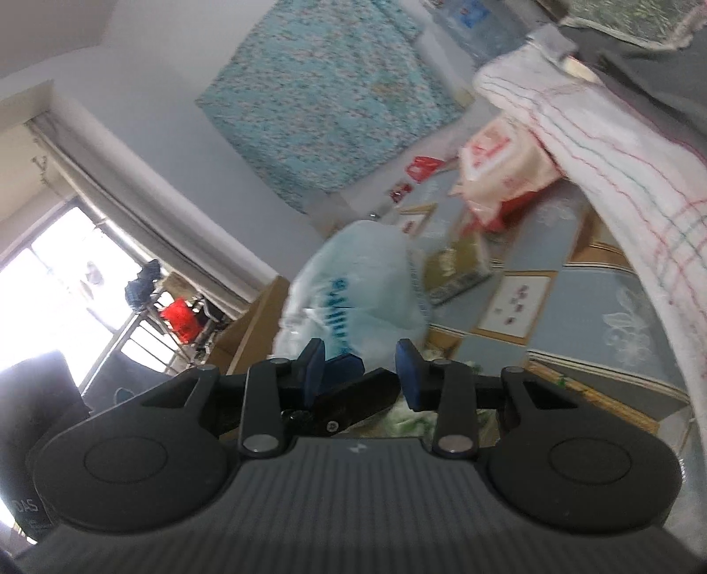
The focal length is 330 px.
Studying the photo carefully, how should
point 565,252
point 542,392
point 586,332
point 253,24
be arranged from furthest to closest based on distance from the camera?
point 253,24, point 565,252, point 586,332, point 542,392

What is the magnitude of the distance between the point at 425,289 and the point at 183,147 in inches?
72.83

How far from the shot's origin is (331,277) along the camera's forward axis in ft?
1.131

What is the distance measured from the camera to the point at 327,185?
6.379 ft

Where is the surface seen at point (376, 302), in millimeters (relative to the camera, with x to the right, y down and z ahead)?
(15, 29, 307)

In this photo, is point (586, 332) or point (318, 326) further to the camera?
point (318, 326)

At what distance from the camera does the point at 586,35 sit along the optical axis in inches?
11.43

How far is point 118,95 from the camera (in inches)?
55.00

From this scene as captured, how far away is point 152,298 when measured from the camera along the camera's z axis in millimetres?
2368

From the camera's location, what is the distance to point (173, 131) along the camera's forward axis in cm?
161.9

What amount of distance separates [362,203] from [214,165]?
0.930m

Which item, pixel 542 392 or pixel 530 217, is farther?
pixel 530 217

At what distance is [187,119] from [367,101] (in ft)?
3.728

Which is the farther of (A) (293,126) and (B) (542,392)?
(A) (293,126)

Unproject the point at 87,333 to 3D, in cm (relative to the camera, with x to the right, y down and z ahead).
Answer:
(-224.4, 51.5, 201.0)

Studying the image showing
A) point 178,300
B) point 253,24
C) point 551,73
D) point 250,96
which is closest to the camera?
point 551,73

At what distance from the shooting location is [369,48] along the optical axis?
4.679 feet

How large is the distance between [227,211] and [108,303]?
1595 mm

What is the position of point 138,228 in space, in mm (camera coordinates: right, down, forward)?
(-1247, -238, 1552)

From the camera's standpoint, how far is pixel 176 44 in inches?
57.24

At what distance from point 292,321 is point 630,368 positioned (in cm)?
31.3

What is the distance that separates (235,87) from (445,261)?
1.888 metres

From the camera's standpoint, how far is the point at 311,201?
204.5 cm
